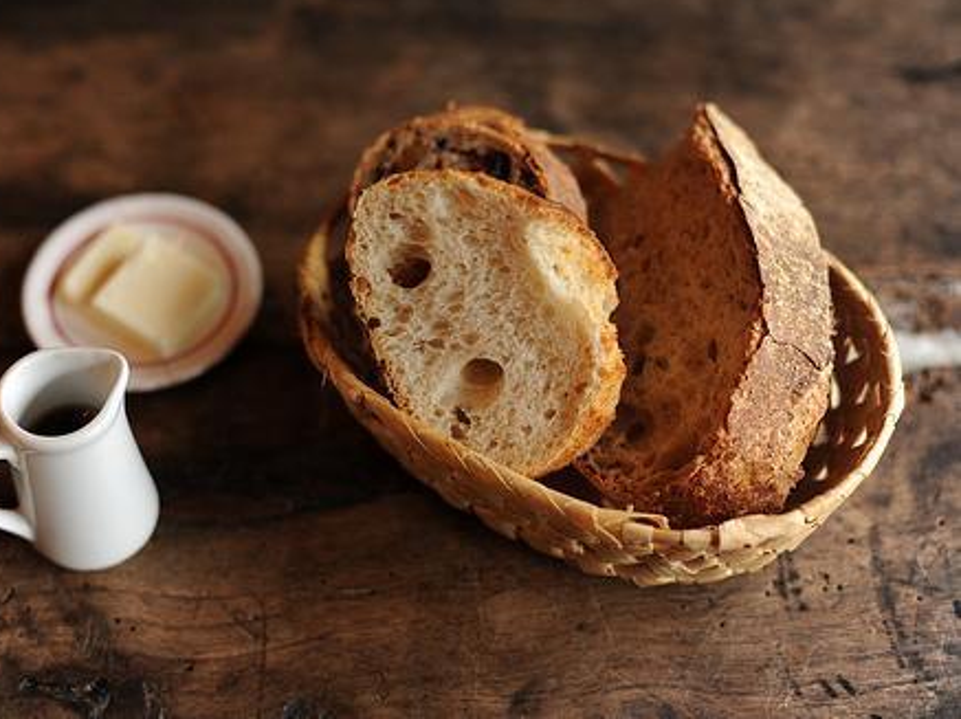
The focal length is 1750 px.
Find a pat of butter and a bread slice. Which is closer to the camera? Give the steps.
Pat of butter: pixel (161, 297), depth ≈ 72.5 cm
Bread slice: pixel (713, 333), depth ≈ 63.3 cm
Depths: 63.3 < 72.5
Closer: bread slice
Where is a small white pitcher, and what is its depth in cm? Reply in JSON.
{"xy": [67, 467], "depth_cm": 61.1}
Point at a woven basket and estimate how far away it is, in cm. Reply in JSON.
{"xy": [630, 528], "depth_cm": 58.5}
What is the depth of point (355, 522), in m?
0.68
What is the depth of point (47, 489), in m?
0.62
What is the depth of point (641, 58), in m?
0.88
